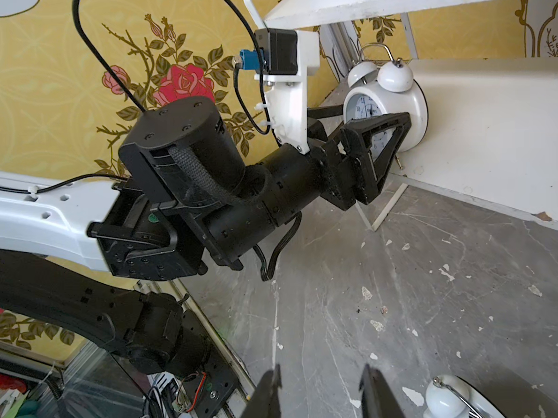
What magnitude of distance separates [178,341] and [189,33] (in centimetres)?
57.9

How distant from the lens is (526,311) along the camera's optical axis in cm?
33.1

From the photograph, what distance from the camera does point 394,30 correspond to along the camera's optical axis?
2.560ft

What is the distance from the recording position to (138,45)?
2.164 ft

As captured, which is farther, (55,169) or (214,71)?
(214,71)

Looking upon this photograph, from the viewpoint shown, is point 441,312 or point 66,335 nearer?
point 441,312

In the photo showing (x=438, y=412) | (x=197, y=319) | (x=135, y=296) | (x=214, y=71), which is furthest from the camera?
(x=214, y=71)

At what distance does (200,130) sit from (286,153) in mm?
88

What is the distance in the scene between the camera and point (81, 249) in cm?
26.7

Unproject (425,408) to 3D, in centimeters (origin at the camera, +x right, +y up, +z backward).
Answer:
(16.2, -20.5, -33.4)

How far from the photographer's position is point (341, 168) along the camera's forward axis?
0.865 feet

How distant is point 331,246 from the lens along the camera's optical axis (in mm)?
533

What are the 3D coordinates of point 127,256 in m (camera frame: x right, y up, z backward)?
(-0.114, -0.034, -0.259)

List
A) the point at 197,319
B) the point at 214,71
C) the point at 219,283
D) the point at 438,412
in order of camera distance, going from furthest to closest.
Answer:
the point at 214,71
the point at 219,283
the point at 197,319
the point at 438,412

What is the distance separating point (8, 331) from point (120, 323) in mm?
365

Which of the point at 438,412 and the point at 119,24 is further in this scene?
the point at 119,24

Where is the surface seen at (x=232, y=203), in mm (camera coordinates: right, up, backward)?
(-31, 4, -228)

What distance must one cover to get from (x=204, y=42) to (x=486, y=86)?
597 millimetres

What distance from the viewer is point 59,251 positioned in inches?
11.04

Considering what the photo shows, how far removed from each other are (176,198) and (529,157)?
30.2 centimetres

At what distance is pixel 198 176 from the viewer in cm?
20.2

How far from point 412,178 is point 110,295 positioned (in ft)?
1.23

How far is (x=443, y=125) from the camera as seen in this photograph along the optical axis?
341mm
